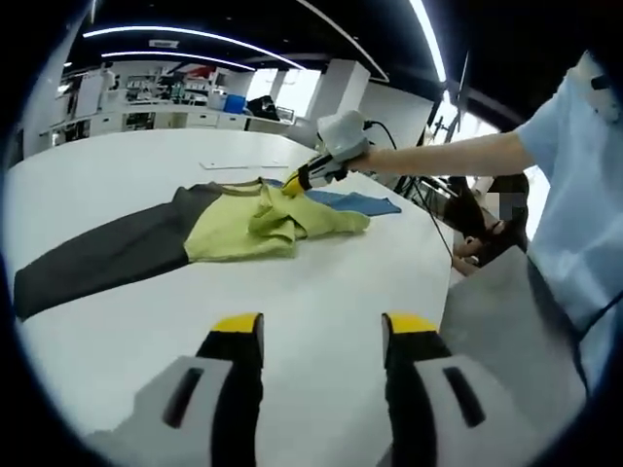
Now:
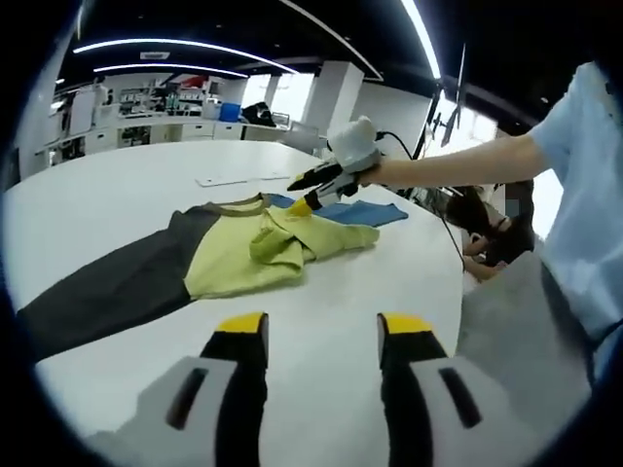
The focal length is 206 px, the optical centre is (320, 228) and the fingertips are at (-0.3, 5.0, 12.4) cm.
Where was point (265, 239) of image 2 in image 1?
[263, 216]
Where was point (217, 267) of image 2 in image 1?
[215, 235]
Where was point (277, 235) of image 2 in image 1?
[274, 214]
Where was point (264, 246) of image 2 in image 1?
[261, 222]
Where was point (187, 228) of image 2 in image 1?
[189, 202]
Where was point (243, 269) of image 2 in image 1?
[240, 240]
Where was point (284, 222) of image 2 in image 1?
[279, 201]
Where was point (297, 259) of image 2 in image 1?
[289, 233]
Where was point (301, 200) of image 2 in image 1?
[294, 180]
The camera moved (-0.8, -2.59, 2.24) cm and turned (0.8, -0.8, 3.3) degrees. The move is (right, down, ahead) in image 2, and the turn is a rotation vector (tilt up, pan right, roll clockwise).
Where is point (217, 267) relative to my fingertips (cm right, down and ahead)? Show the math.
Match in image 1: (215, 235)
Lens distortion: too large to triangulate
Estimated depth ≈ 22.2 cm
Right of the camera ≈ -12.4 cm
Down from the camera ≈ 4.6 cm
From the fingertips = (right, down, depth) − fingertips = (-12.4, 4.6, 22.2) − (-0.3, 5.0, 12.4) = (-12.1, -0.4, 9.8) cm
Between the fingers? no
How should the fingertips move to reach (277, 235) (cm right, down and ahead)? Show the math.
Match in image 1: (274, 214)
Lens distortion: too large to triangulate
Estimated depth ≈ 26.8 cm
Right of the camera = (x − centre x) × depth ÷ focal length = (277 − 320) × 26.8 ÷ 206 = -5.6 cm
Down from the camera = (y − centre y) × depth ÷ focal length = (235 − 228) × 26.8 ÷ 206 = 0.9 cm
From the fingertips = (right, down, depth) − fingertips = (-5.6, 0.9, 26.8) − (-0.3, 5.0, 12.4) = (-5.3, -4.1, 14.4) cm
Between the fingers? no
